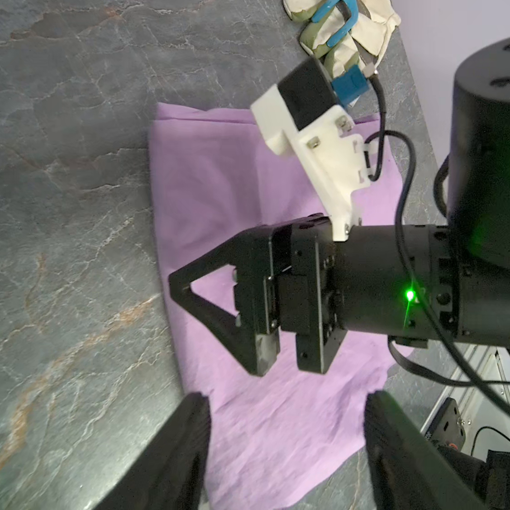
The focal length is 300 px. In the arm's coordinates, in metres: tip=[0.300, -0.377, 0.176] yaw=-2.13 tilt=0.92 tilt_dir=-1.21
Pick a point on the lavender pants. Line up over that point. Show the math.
Lavender pants: pixel (268, 436)
Where the gripper would land: (282, 406)
Offset right in the picture ≈ 0.107 m, after correcting for the viewing angle (in raw pixels, the point is left of the landing spot)
Offset up in the picture ≈ -0.072 m
Picture right, in the arm's axes = (cos(yaw), sin(yaw)) = (cos(-2.13), sin(-2.13)) = (-0.531, -0.848)
Picture up, in the arm's axes = (-sin(yaw), cos(yaw)) = (0.848, -0.531)
Move = offset right × picture right + offset up × picture up = 0.107 × (-0.531, -0.848) + (-0.072) × (0.848, -0.531) = (-0.118, -0.053) m
Goal = tip + move = (0.300, -0.377) + (-0.118, -0.053) = (0.182, -0.430) m
Length of the move = √((-0.118)² + (-0.053)²) = 0.129 m
Already lined up (within 0.02 m)? 0.129 ≥ 0.02, so no
